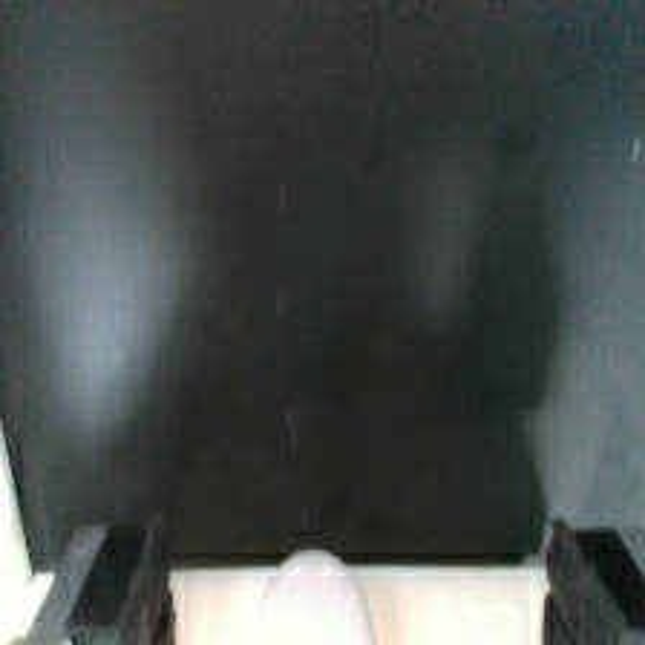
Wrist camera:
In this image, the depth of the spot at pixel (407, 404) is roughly 10 cm.
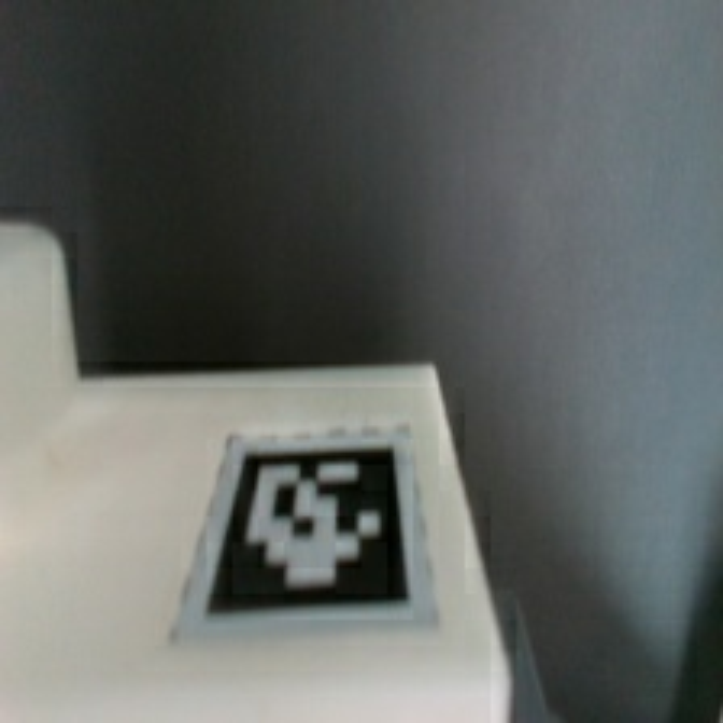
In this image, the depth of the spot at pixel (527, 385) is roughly 14 cm.
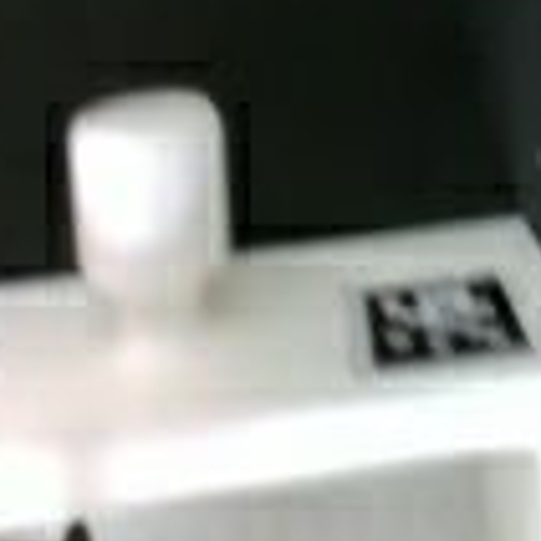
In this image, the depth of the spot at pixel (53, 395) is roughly 11 cm.
